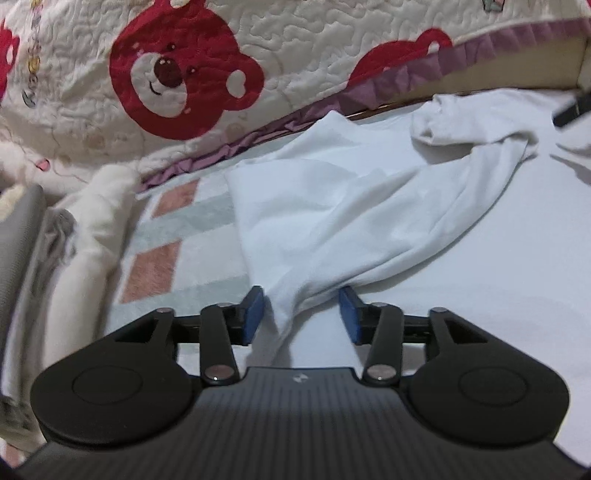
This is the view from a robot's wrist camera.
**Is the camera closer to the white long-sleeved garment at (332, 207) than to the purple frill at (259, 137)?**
yes

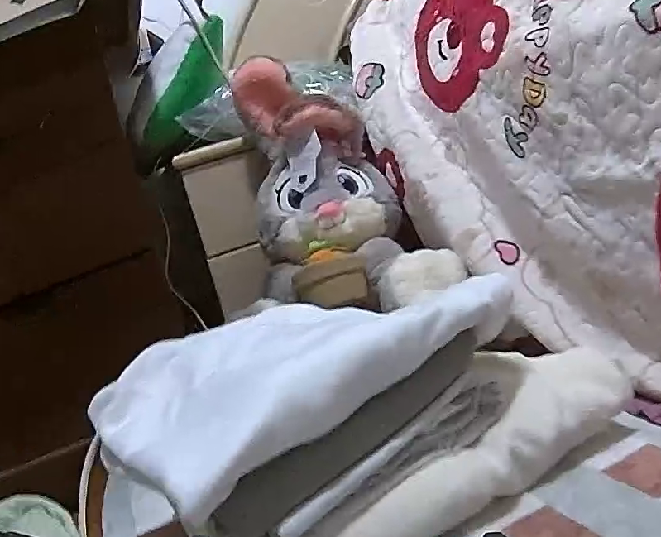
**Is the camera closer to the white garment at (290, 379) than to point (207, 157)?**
yes

